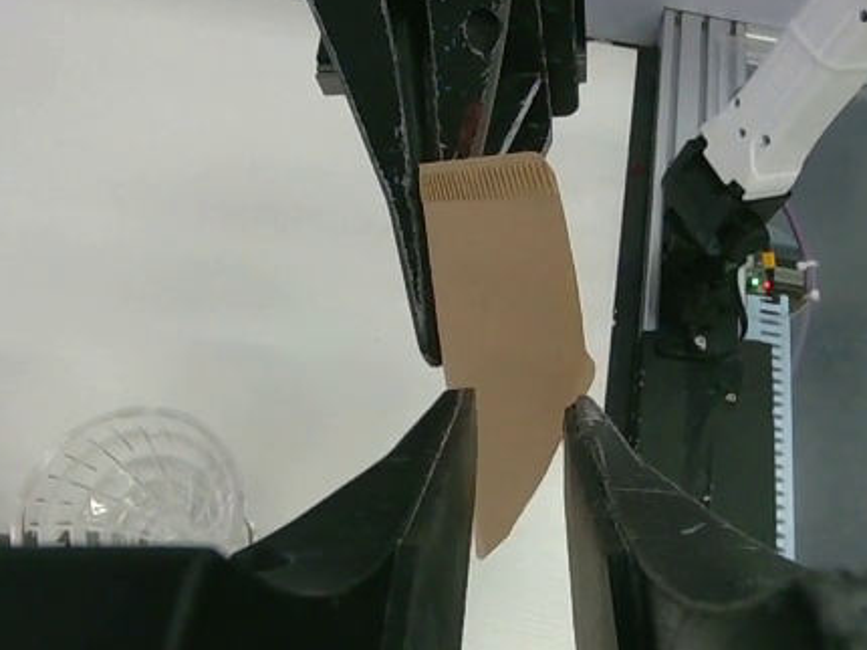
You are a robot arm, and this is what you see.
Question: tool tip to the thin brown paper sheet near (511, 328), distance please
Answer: That's about 1.9 centimeters.

